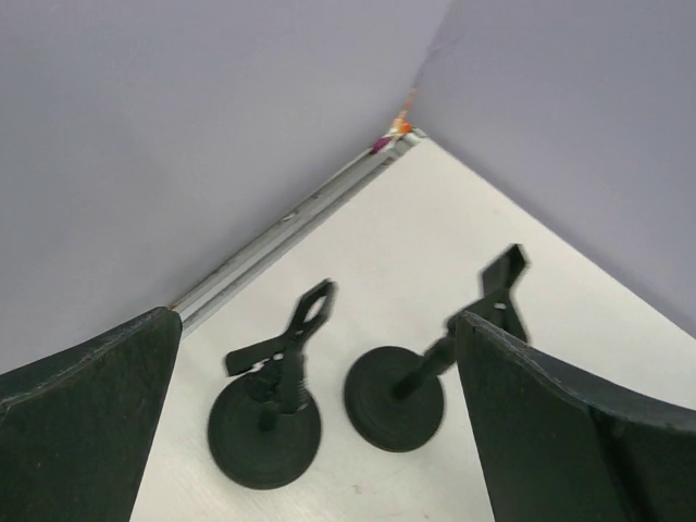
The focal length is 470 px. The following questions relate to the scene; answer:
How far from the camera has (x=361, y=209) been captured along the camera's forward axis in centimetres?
63.3

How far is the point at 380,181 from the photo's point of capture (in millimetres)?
668

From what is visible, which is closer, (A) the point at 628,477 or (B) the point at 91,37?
(A) the point at 628,477

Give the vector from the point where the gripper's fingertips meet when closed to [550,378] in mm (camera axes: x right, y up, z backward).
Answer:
(49, -4, 59)

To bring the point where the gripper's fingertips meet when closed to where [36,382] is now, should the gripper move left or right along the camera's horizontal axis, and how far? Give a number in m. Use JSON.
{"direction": "left", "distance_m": 0.047}

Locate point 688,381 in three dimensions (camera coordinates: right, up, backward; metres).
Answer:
(0.434, -0.153, -0.607)

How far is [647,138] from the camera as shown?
0.552m

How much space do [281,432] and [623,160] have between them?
1.677ft

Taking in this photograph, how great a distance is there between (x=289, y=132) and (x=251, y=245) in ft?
0.527

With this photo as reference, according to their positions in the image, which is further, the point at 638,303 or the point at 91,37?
the point at 638,303

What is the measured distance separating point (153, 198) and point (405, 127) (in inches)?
18.96

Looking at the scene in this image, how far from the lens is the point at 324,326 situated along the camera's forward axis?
20.84 inches

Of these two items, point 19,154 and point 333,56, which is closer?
point 19,154

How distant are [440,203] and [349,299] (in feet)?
0.704

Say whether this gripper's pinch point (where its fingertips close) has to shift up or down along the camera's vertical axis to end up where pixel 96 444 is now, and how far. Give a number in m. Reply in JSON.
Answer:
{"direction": "down", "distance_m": 0.020}

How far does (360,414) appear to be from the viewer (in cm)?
47.3

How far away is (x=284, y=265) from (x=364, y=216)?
5.32 inches

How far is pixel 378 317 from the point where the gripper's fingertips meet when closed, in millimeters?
409

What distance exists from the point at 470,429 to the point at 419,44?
472 millimetres

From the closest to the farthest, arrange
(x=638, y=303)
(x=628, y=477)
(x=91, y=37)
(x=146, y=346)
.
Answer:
(x=628, y=477) → (x=146, y=346) → (x=91, y=37) → (x=638, y=303)

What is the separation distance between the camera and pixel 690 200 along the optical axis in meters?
0.564

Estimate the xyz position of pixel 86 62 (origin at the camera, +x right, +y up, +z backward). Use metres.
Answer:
(-0.141, 0.107, -0.247)

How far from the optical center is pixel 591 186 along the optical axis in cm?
62.9

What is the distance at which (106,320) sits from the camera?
1.449 feet

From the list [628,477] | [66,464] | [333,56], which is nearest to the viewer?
[628,477]

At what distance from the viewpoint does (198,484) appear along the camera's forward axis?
41.6 cm

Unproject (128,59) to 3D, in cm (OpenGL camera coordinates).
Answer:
(-12.7, 11.7, -26.8)
